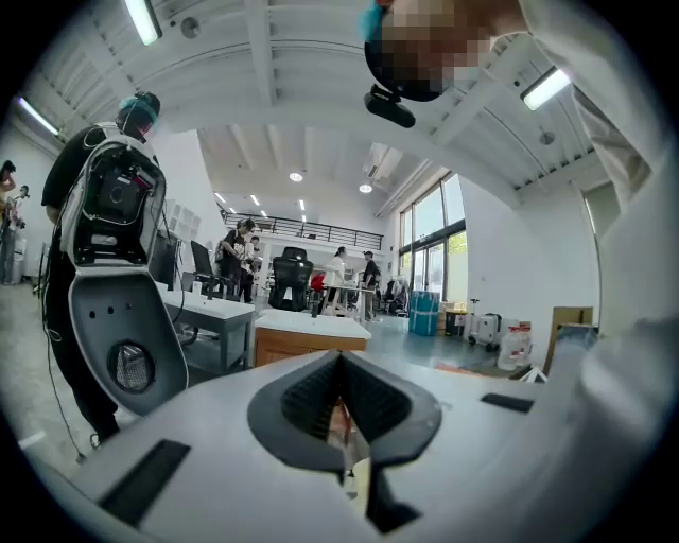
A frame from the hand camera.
Point column 199, row 291 sits 101 cm from the camera.
Out of point column 445, row 232 and point column 251, row 184, the one further from the camera is point column 251, row 184.
Point column 302, row 251 lies at a distance from point column 445, row 232 of about 413 cm.
